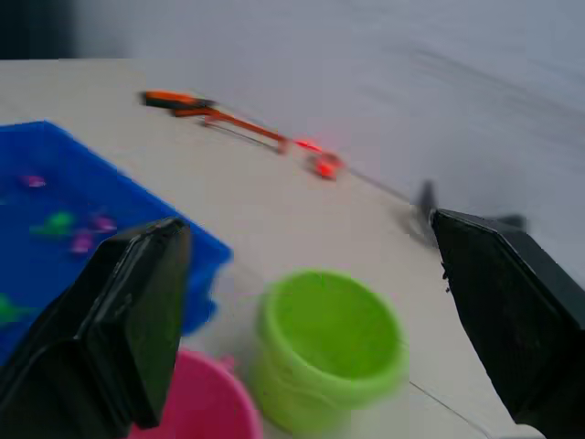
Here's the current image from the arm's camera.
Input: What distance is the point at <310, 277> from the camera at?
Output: About 0.285 m.
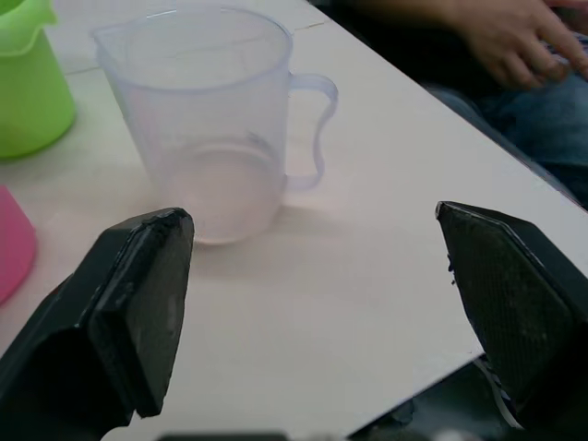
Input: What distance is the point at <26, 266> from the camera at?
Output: About 0.221 m.
